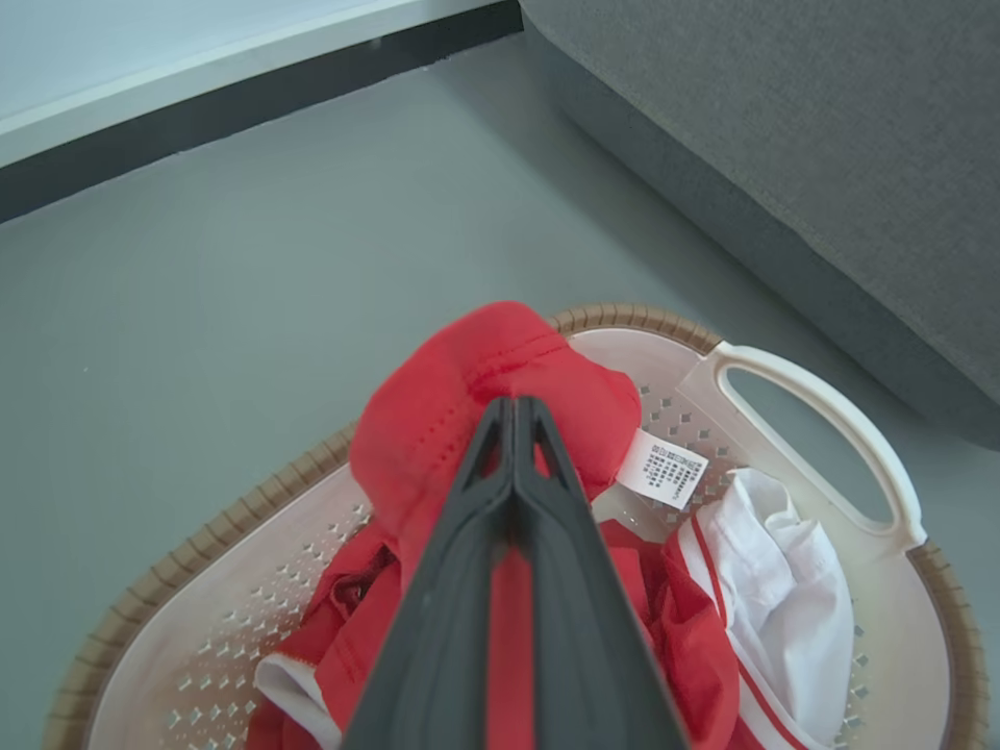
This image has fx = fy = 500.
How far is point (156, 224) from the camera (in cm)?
37.2
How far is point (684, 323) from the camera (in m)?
0.23
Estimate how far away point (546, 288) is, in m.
0.40
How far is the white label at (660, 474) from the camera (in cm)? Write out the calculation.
Actual size: about 2.4 cm
Endpoints: (650, 498), (674, 444)
Size in the image = sqrt((674 - 650)^2 + (498 - 444)^2) = 59 px
Distance from the camera = focal length * actual size / size in the image = 500 * 2.4 / 59 = 20.3 cm
